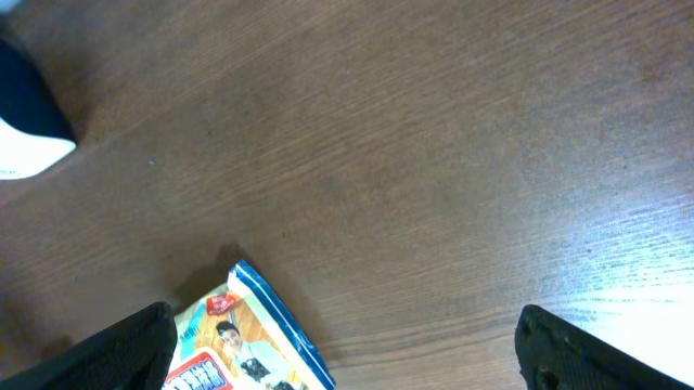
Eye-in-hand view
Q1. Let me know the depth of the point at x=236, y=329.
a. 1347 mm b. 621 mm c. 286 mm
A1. c. 286 mm

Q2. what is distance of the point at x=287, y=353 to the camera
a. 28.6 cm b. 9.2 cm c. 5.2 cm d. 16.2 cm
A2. a. 28.6 cm

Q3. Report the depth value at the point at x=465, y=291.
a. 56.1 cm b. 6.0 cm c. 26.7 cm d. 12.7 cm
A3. c. 26.7 cm

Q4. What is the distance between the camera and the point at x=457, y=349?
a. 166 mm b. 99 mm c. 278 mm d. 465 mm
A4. c. 278 mm

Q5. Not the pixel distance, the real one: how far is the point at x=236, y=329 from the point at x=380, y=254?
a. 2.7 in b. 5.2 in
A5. b. 5.2 in

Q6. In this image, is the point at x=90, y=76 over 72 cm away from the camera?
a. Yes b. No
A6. b. No

